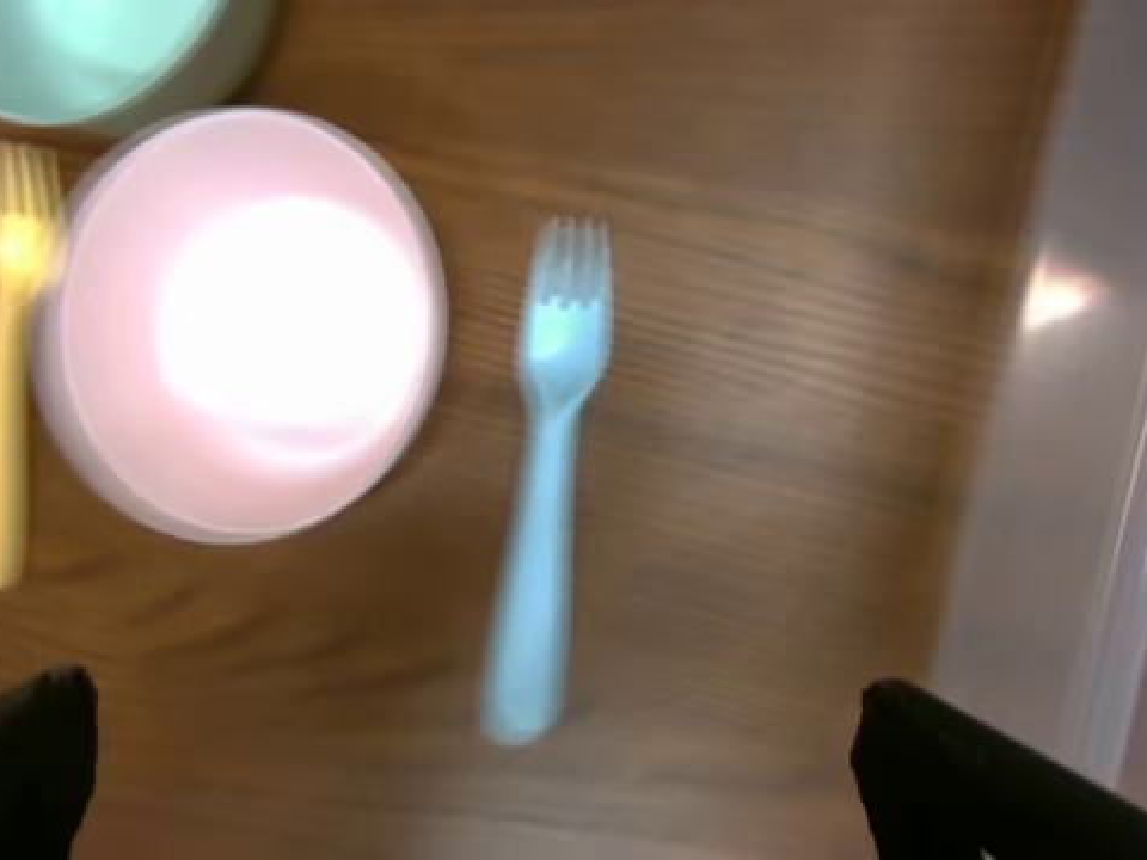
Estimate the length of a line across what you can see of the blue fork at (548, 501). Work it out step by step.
True size ~ 16.5 cm
Opposite edges: (524, 741), (577, 223)
Size in pixels = sqrt((577 - 524)**2 + (741 - 223)**2) = 521 px
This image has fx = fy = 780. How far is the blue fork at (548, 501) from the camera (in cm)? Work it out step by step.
Distance = focal length * true size / size in pixels = 780 * 16.5 / 521 = 24.7 cm
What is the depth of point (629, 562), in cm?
24.1
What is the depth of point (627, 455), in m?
0.241
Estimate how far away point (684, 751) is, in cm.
23.8
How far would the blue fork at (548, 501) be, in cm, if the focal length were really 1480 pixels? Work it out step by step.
Distance = focal length * true size / size in pixels = 1480 * 16.5 / 521 = 46.9 cm
